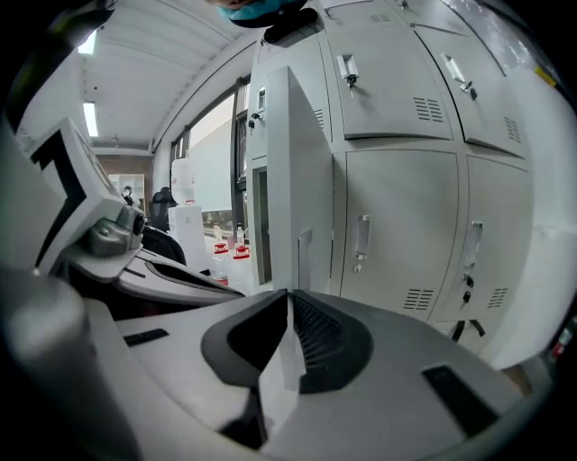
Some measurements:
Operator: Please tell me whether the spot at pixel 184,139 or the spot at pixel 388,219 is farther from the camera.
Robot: spot at pixel 184,139
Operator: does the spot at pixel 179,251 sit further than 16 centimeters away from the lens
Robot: yes
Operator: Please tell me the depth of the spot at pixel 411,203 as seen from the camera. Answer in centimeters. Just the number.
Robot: 23.1
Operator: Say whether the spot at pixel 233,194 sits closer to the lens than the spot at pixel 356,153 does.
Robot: no
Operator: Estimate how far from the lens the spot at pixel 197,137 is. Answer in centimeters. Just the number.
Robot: 198.0
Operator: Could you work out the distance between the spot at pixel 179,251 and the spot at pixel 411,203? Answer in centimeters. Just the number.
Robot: 63.6
